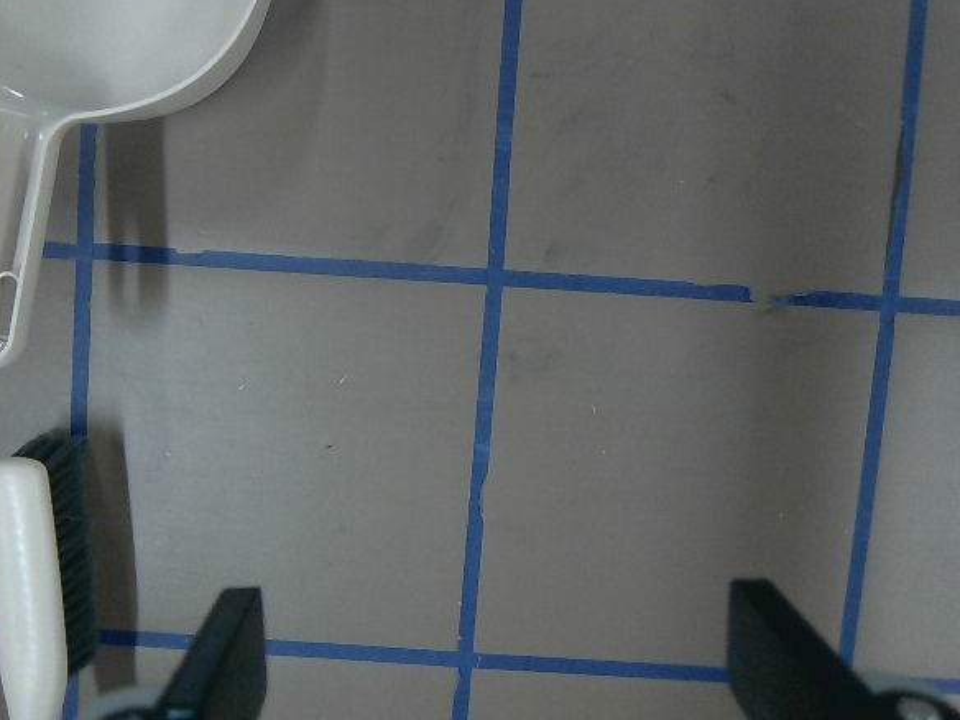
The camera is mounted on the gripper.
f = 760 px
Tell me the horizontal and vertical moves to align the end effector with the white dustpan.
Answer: 23.8 centimetres left and 20.2 centimetres up.
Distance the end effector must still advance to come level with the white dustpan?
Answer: That'd be 29.8 centimetres.
